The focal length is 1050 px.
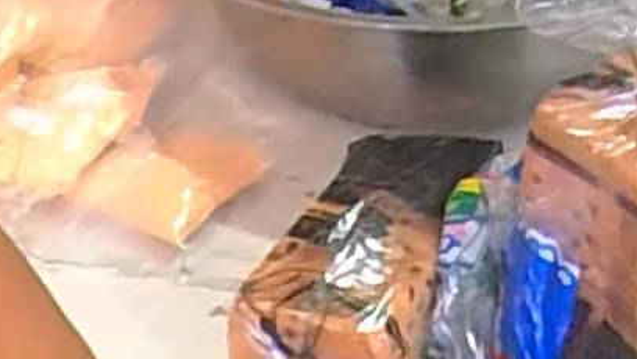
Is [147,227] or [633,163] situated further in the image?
[147,227]

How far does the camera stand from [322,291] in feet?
2.077

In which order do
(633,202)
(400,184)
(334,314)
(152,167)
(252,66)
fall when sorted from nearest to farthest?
(633,202) < (334,314) < (400,184) < (152,167) < (252,66)

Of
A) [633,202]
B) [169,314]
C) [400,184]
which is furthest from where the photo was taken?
[169,314]

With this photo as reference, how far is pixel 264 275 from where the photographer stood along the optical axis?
65.1 cm

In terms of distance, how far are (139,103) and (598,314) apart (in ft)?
1.623

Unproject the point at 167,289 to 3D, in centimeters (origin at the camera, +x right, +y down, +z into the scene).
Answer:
(-12.1, 8.8, 83.8)

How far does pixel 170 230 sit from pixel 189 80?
0.227 m

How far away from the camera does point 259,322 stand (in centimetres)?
63.9

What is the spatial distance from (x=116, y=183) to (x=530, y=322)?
1.396 ft

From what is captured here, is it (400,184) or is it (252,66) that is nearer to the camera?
(400,184)

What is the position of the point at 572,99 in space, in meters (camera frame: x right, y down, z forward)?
(0.144, -0.046, 0.597)

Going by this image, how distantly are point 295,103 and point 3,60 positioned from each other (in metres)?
0.293

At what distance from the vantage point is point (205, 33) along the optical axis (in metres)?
0.992

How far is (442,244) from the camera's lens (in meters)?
0.680

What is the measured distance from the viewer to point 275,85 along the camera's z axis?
1.009 metres

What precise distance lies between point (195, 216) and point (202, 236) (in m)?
0.019

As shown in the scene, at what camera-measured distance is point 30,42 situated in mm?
1043

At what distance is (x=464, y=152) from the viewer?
74.3cm

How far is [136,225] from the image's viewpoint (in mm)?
883

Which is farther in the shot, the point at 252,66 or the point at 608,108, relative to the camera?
the point at 252,66

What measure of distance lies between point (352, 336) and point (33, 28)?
0.551 meters

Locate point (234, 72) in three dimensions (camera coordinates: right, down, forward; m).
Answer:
(-0.081, -0.103, 1.020)
